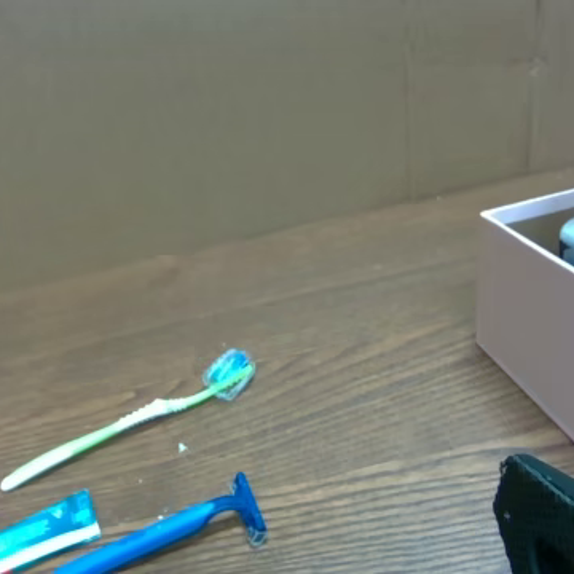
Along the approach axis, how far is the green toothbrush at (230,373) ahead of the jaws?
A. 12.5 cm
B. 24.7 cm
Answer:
B
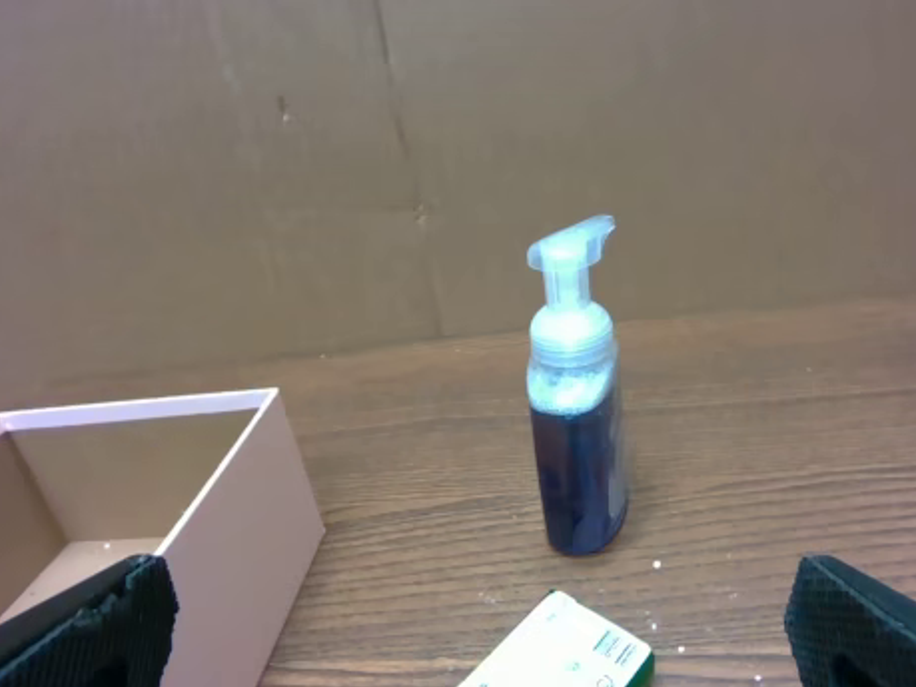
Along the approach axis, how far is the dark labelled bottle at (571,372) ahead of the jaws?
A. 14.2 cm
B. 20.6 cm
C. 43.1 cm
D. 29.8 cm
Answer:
B
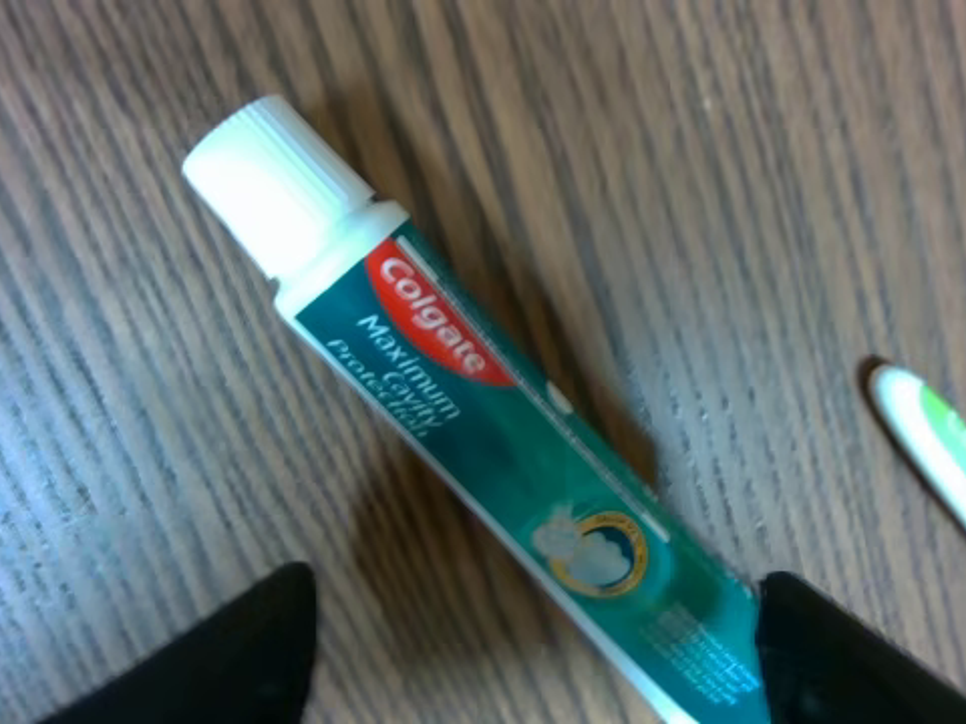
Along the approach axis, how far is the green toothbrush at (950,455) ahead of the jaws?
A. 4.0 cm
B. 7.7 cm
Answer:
A
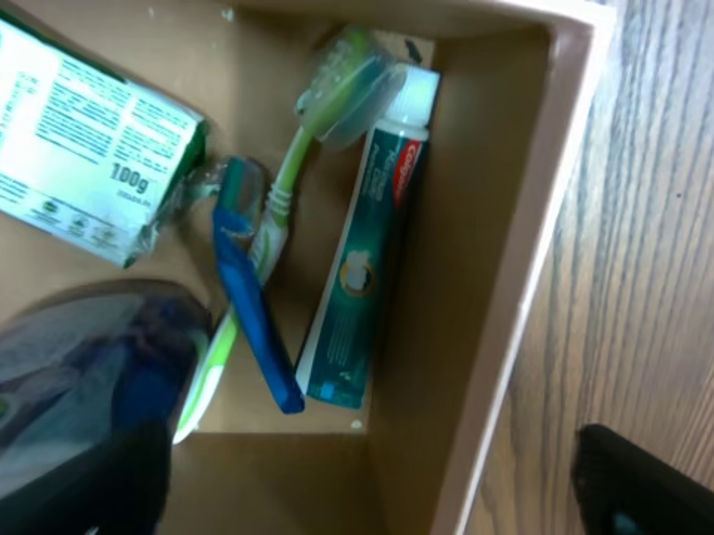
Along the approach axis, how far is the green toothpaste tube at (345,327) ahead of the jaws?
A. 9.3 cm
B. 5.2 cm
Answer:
A
